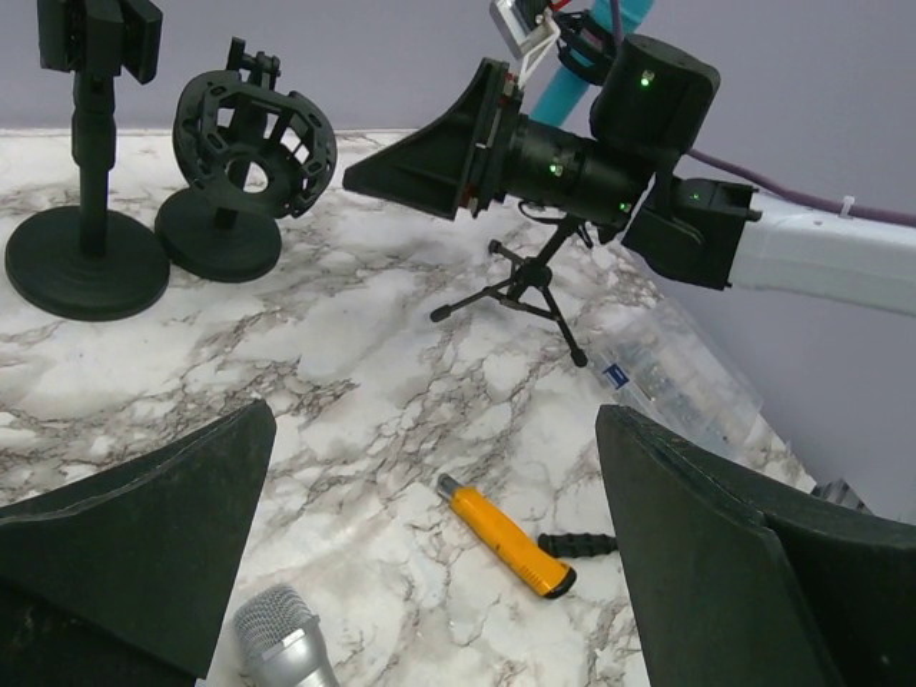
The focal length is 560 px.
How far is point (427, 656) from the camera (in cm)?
40.6
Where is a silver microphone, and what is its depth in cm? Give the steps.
Location: (278, 630)
Opposite edges: (244, 655), (319, 632)
Apparent size = √((319 - 244)² + (655 - 632)²) = 78 px
True size ≈ 4.4 cm
Depth = focal length × true size / apparent size = 560 × 4.4 / 78 = 31.6 cm
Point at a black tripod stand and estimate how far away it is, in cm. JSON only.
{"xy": [530, 272], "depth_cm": 59.8}
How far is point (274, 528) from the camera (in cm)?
40.4
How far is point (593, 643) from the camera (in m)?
0.47
